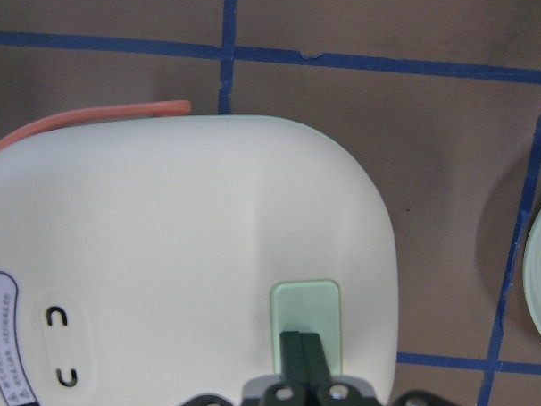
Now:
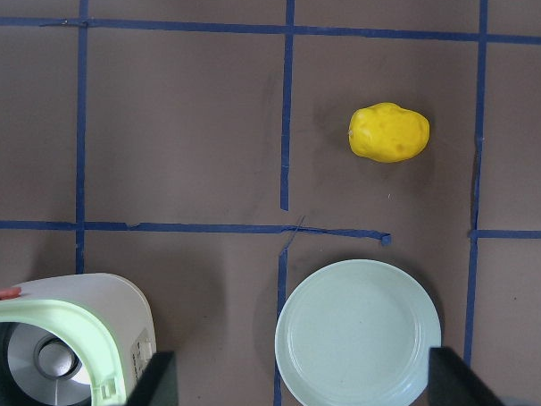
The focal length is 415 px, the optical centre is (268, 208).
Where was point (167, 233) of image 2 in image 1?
[363, 73]
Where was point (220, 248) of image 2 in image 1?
[446, 102]
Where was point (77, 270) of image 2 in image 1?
hidden
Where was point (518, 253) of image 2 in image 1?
out of view
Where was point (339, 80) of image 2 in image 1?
out of view
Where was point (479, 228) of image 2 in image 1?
out of view
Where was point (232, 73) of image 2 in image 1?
out of view
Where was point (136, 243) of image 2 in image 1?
[312, 87]
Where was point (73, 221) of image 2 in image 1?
[218, 44]
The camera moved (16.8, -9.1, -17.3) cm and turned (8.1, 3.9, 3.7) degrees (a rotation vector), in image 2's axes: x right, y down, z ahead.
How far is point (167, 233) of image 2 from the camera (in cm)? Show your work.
Match in image 1: (363, 73)
Lens distortion: small
With the camera's turn undone = (363, 73) rotated by (-8.1, -3.9, -3.7) degrees = (324, 132)
Disparity in x = 324 − 167 = 157 px
Pixels from centre = 324 − 268 = 56 px
Depth = (focal length × move right − pixels from centre × move ahead) ÷ disparity = (415 × 16.8 − 56 × (-17.3)) ÷ 157 = (6972 − (-968.8)) ÷ 157 = 7940.8 ÷ 157 = 50.6 cm
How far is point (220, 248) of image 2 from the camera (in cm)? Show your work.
Match in image 1: (446, 102)
Lens distortion: small
With the camera's turn undone = (446, 102) rotated by (-8.1, -3.9, -3.7) degrees = (404, 155)
Disparity in x = 404 − 220 = 184 px
Pixels from centre = 404 − 268 = 136 px
Depth = (focal length × move right − pixels from centre × move ahead) ÷ disparity = (415 × 16.8 − 136 × (-17.3)) ÷ 184 = (6972 − (-2352.8)) ÷ 184 = 9324.8 ÷ 184 = 50.7 cm
